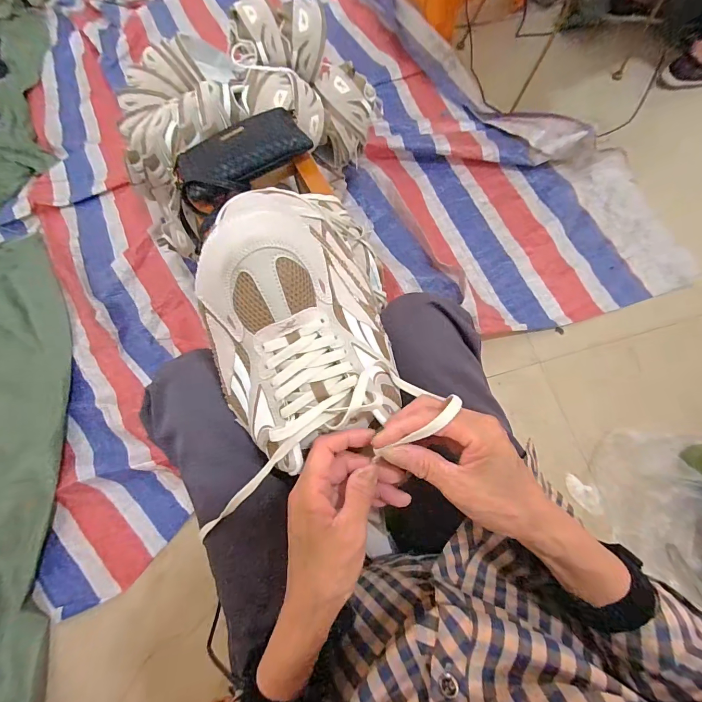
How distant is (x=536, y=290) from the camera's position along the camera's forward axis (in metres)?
0.854

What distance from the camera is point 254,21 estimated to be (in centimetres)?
66.9

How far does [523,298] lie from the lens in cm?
85.4

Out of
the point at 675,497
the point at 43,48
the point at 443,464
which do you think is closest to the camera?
the point at 443,464

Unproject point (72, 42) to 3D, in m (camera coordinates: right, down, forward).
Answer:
(-0.900, -0.999, 1.174)

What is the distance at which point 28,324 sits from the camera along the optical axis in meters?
0.849

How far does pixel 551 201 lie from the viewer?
918mm

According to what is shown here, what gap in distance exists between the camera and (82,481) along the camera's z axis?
0.751m

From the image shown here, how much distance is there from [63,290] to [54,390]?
262 millimetres

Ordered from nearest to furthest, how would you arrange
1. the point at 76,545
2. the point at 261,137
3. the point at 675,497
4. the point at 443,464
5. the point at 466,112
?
the point at 443,464 → the point at 261,137 → the point at 675,497 → the point at 76,545 → the point at 466,112

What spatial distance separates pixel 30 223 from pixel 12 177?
0.452 feet

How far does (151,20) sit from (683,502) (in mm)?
1932

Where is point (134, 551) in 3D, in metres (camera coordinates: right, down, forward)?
(-0.439, 0.408, 0.736)

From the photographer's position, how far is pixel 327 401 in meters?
0.285

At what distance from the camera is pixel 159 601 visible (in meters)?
0.686

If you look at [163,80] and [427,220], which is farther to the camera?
[427,220]

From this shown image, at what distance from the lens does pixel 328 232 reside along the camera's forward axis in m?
0.386

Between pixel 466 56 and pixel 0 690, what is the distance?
6.017ft

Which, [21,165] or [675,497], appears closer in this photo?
[675,497]

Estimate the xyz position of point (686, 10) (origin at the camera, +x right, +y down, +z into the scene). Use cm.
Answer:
(79.6, -80.6, 85.8)

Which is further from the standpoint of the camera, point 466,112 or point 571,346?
point 466,112

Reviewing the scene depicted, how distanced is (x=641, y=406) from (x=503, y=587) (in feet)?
2.063

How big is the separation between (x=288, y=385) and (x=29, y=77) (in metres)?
1.556
